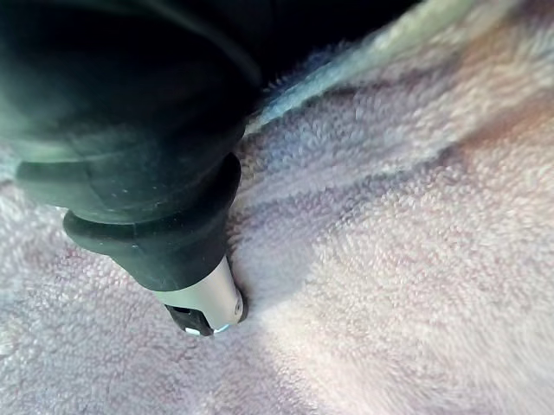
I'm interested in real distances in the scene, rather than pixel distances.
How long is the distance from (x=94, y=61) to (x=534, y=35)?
0.122 meters

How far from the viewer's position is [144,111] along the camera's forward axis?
0.148 feet

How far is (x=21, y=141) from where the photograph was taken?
4.3 cm

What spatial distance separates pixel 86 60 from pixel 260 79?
0.035 metres

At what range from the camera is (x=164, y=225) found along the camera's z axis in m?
0.062

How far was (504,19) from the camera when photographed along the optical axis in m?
0.085

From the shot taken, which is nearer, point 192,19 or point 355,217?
point 192,19

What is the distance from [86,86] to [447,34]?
4.10 inches

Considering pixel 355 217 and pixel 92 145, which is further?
pixel 355 217

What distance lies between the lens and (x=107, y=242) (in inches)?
2.43

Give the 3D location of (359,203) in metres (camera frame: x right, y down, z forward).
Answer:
(0.028, -0.004, 0.081)

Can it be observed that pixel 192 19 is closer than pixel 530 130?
Yes

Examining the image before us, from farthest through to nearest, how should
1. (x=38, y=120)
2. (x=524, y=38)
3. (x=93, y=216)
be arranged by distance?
1. (x=524, y=38)
2. (x=93, y=216)
3. (x=38, y=120)

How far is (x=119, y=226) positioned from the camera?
0.061 m

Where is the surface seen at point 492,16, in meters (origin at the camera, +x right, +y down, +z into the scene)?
(0.075, -0.067, 0.086)

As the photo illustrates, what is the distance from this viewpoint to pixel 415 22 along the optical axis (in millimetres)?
79

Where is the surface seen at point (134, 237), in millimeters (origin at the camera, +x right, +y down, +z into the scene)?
(-32, 5, 61)

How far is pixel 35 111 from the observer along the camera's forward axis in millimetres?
38

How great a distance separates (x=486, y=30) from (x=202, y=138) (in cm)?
10.3

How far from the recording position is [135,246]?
63 mm

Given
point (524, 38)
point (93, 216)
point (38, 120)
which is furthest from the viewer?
point (524, 38)

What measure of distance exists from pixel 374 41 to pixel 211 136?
0.153 feet
